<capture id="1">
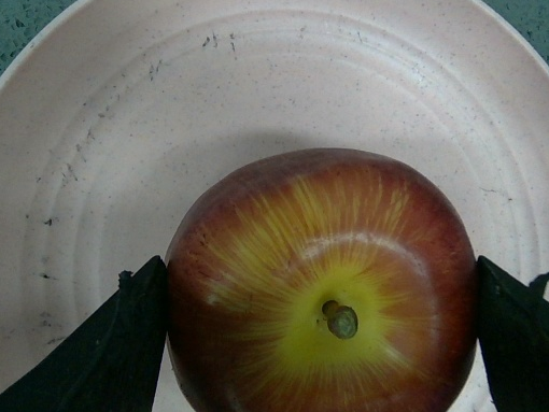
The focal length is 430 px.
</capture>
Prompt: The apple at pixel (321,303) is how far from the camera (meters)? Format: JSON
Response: {"value_m": 0.087}

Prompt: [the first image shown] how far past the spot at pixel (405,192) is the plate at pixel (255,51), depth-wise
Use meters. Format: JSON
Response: {"value_m": 0.064}

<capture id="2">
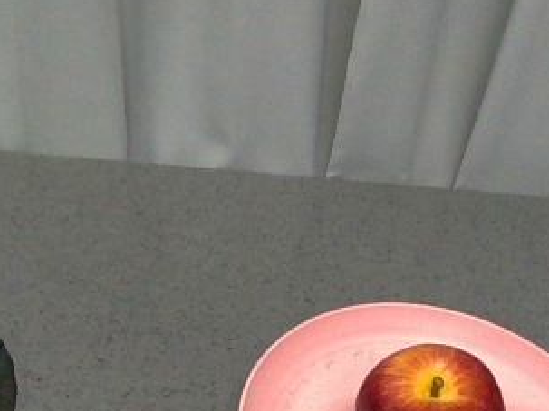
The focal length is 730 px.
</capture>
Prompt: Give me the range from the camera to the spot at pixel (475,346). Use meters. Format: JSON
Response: {"value_m": 0.498}

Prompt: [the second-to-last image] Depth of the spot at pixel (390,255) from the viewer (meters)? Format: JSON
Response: {"value_m": 0.087}

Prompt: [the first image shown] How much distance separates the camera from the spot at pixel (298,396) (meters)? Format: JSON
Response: {"value_m": 0.085}

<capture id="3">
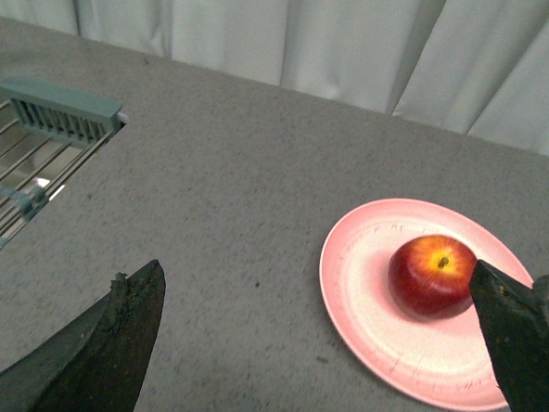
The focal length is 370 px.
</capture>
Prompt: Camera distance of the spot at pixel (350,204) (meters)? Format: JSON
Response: {"value_m": 0.471}

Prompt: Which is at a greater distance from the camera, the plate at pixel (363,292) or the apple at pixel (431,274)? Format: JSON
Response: {"value": "plate"}

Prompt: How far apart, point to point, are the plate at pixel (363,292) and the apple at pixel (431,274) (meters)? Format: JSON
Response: {"value_m": 0.078}

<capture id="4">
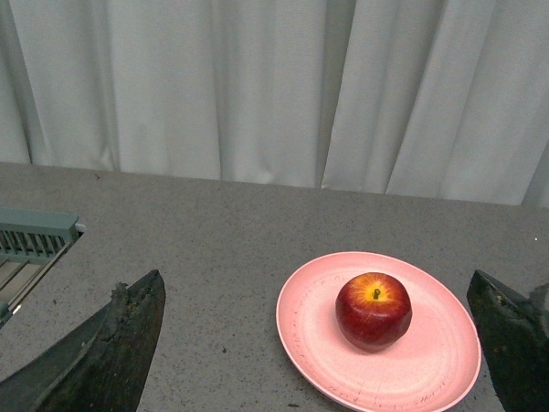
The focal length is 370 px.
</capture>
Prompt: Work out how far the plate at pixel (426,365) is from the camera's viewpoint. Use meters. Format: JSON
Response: {"value_m": 0.386}

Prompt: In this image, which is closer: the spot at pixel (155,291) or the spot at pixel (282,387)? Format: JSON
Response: {"value": "spot at pixel (155,291)"}

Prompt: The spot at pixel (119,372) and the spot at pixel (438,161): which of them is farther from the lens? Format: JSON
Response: {"value": "spot at pixel (438,161)"}

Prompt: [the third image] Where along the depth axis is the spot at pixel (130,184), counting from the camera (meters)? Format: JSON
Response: {"value_m": 0.463}

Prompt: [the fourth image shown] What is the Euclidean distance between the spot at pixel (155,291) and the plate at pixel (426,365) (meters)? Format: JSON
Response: {"value_m": 0.385}

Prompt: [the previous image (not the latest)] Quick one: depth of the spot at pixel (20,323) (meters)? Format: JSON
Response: {"value_m": 0.335}

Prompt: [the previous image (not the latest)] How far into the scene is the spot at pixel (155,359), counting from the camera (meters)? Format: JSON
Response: {"value_m": 0.321}

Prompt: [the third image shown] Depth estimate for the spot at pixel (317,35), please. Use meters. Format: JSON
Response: {"value_m": 0.583}

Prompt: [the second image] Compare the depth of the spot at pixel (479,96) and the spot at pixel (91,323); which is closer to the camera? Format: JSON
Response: {"value": "spot at pixel (91,323)"}

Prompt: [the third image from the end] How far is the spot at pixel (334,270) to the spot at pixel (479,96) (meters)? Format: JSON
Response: {"value_m": 0.227}

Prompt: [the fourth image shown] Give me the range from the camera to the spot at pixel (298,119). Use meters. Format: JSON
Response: {"value_m": 0.656}

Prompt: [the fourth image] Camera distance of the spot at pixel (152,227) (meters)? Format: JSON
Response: {"value_m": 0.600}

